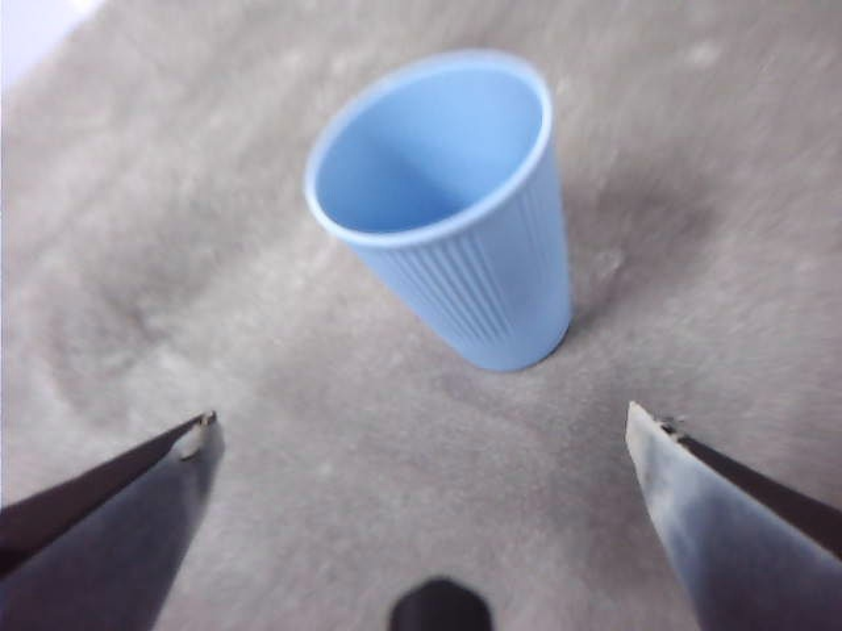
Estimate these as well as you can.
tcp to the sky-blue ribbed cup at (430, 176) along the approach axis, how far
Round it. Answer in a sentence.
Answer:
The approach-axis offset between the TCP and the sky-blue ribbed cup at (430, 176) is 0.13 m.
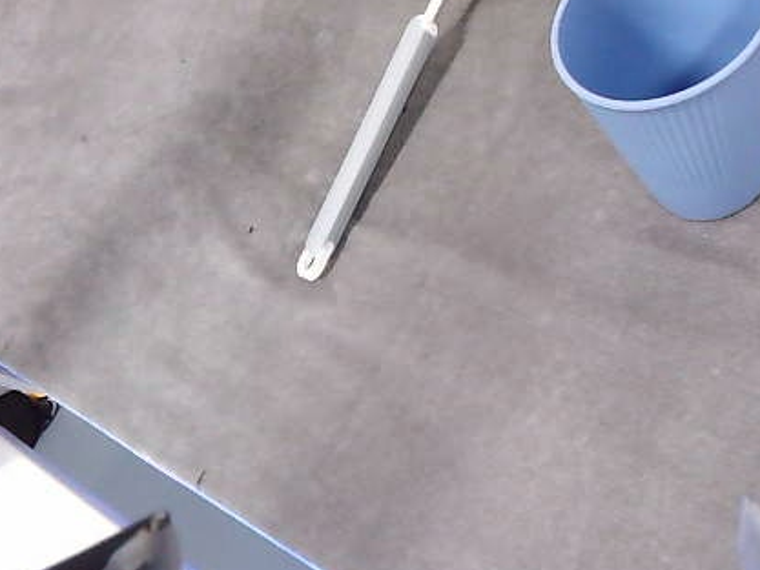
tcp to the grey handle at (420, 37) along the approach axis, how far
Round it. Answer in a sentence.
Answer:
The approach-axis offset between the TCP and the grey handle at (420, 37) is 0.41 m.
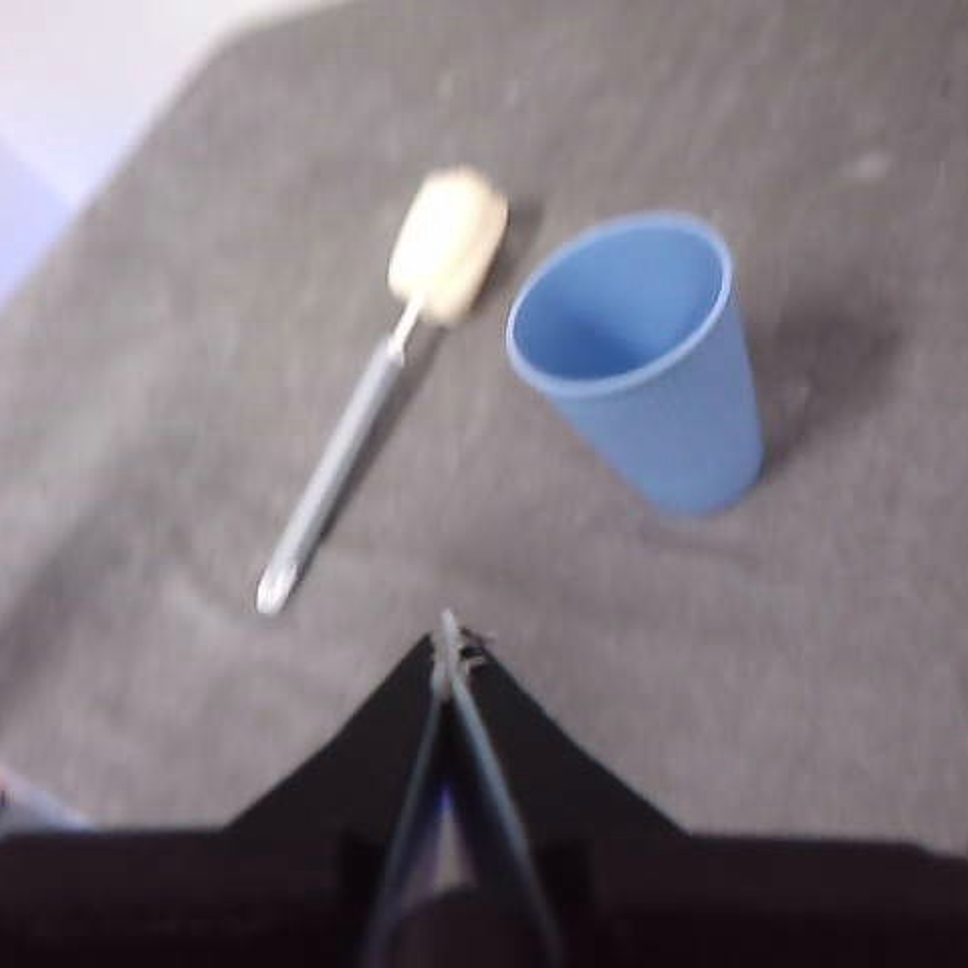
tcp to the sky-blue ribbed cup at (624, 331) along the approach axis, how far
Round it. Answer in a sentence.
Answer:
The approach-axis offset between the TCP and the sky-blue ribbed cup at (624, 331) is 0.26 m.
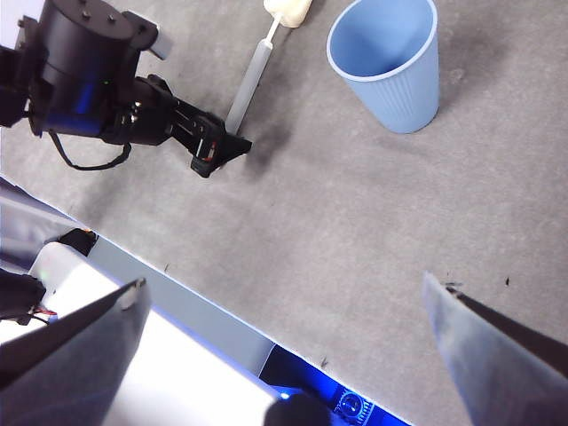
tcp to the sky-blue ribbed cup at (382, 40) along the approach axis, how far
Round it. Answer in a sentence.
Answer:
The approach-axis offset between the TCP and the sky-blue ribbed cup at (382, 40) is 0.27 m.
